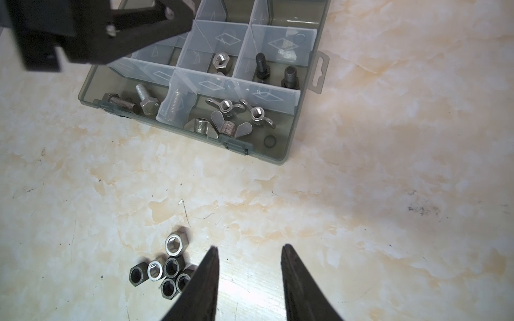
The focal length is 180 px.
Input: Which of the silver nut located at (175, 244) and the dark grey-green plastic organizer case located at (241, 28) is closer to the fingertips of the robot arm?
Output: the silver nut
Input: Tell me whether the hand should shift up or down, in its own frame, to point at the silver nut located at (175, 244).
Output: down
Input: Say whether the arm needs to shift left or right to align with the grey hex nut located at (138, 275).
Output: left
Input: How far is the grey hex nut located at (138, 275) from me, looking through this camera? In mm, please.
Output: about 225 millimeters
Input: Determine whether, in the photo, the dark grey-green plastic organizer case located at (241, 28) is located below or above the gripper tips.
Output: above
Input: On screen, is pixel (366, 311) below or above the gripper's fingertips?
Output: below
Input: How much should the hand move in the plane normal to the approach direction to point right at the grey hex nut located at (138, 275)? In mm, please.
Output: left: 138 millimeters, down: 143 millimeters
